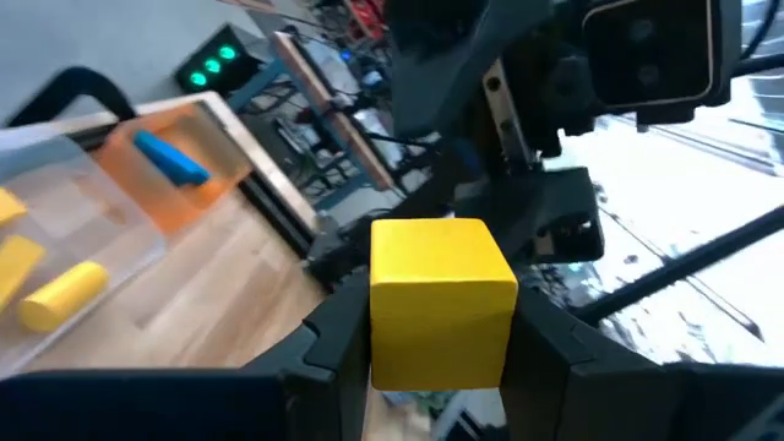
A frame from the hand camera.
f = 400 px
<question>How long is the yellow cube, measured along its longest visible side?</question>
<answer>4.3 centimetres.</answer>
